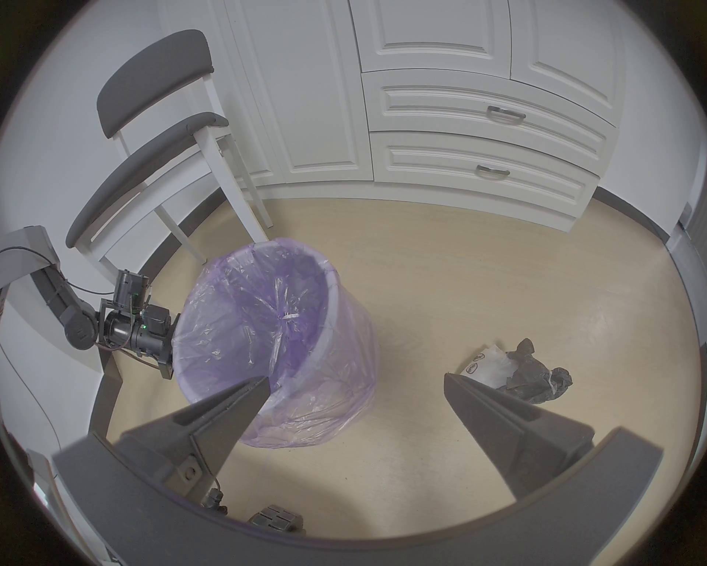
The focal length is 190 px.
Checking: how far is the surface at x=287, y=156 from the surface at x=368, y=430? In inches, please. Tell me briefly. From the surface at x=287, y=156 to the surface at x=368, y=430 it is 35.4 in.
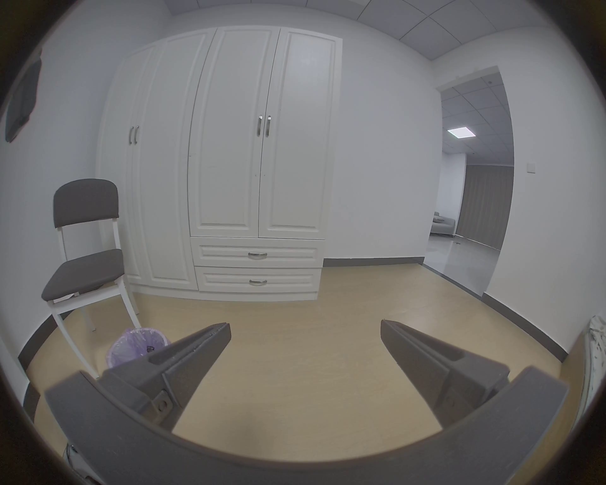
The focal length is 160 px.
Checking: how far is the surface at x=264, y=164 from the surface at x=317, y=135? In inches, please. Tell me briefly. From the surface at x=264, y=164 to the surface at x=317, y=135 it is 13.0 in.
